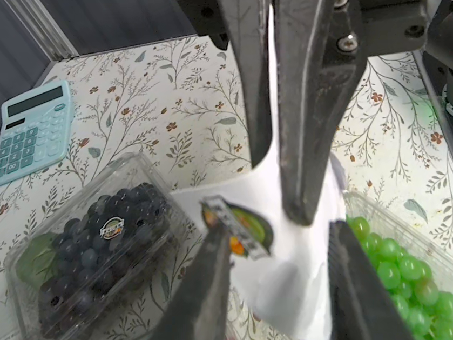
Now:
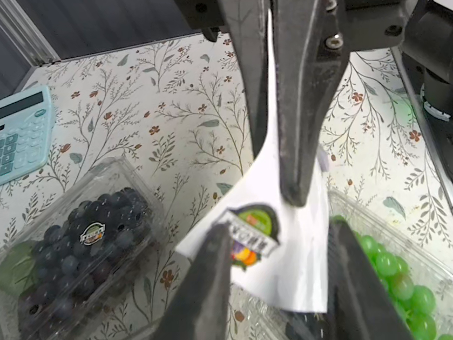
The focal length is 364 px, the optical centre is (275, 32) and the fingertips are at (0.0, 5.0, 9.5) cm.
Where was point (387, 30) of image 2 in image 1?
[407, 30]
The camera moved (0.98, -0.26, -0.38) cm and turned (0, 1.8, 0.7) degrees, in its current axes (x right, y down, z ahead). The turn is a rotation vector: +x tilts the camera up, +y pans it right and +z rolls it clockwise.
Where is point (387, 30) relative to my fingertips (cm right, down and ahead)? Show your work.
Match in image 1: (407, 30)
Lens distortion: small
Without the rotation = (407, 30) rotated by (0, -1.8, -0.7) degrees = (394, 28)
Parallax in x = 394 - 387 = 7 px, too small to triangulate
Depth: about 16.5 cm
Right of the camera = (x - centre x) * depth / focal length = (387 - 275) * 16.5 / 364 = 5.1 cm
Down from the camera = (y - centre y) * depth / focal length = (30 - 32) * 16.5 / 364 = -0.1 cm
Offset = (right, down, depth) - fingertips = (5.1, -0.1, 16.5) - (0.0, 5.0, 9.5) = (5.1, -5.1, 7.0) cm
Between the fingers? no
